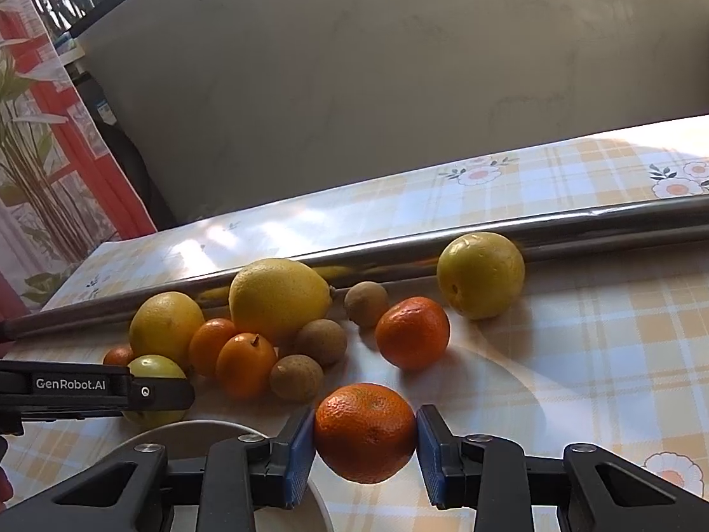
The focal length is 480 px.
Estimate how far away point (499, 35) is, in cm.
112.8
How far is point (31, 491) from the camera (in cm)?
27.7
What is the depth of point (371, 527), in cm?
18.9
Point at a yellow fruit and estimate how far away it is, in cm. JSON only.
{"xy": [481, 271], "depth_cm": 23.7}
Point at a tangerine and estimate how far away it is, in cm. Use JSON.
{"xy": [364, 425], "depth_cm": 12.7}
